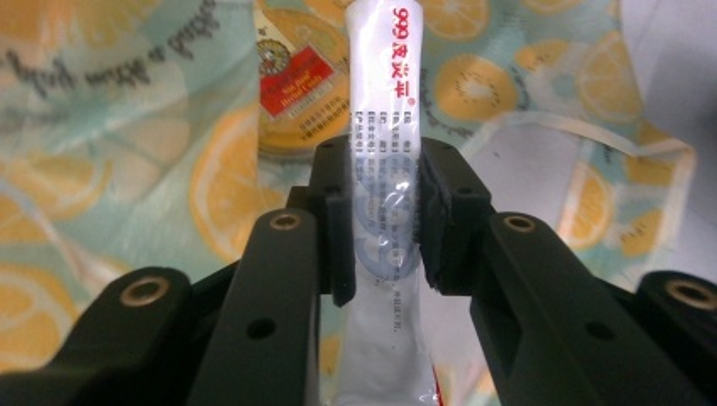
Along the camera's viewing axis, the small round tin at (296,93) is 0.16 meters out.
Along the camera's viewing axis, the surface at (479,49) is 0.21 meters out.
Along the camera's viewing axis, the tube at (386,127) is 0.08 meters out.
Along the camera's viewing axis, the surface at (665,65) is 0.24 meters out.
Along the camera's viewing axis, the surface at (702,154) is 0.23 meters out.
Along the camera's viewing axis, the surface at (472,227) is 0.08 meters out.
